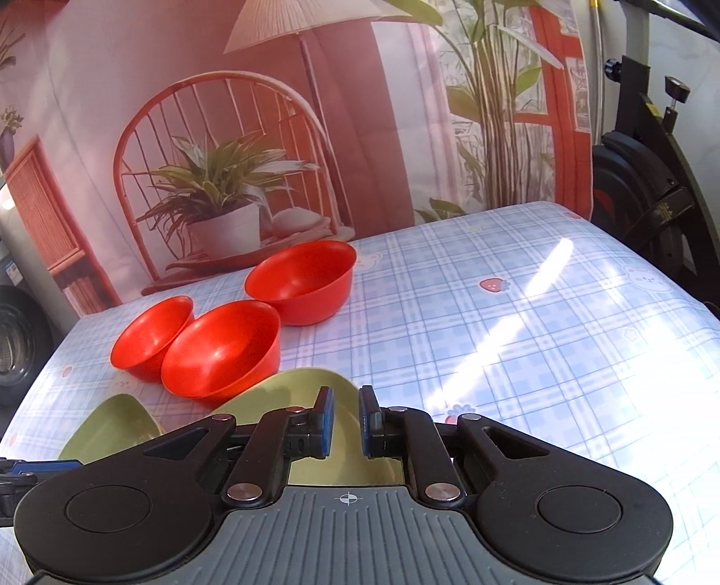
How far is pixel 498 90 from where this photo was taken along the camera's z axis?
1.366ft

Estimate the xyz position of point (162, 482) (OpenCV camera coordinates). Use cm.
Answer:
(-3.7, 3.4, 5.4)

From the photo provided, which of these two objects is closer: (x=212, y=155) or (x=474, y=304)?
(x=474, y=304)

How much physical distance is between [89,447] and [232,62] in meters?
0.542

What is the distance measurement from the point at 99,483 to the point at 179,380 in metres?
0.243

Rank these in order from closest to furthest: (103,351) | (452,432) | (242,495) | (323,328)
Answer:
(242,495), (452,432), (323,328), (103,351)

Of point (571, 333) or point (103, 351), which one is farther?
point (103, 351)

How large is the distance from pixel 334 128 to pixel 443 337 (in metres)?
0.383

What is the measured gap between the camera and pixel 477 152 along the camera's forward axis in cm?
49.3

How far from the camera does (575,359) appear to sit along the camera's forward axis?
21.7 cm

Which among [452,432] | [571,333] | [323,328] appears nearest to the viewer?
[452,432]

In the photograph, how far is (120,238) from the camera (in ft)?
1.844

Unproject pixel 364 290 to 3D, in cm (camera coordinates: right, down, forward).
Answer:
(2.1, -2.5, 36.3)

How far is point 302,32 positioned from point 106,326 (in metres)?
0.578

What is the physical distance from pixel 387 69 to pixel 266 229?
34.2cm

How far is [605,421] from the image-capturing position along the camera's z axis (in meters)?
0.170

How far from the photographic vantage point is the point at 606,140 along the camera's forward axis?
48.3 centimetres

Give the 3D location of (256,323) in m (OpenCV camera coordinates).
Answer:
(-0.084, 0.009, 0.311)

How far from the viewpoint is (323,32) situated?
0.368m

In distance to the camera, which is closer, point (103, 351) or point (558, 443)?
point (558, 443)

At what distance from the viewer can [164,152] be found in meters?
0.467

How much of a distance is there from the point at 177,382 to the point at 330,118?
0.434 m

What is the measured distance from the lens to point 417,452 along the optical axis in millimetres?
71
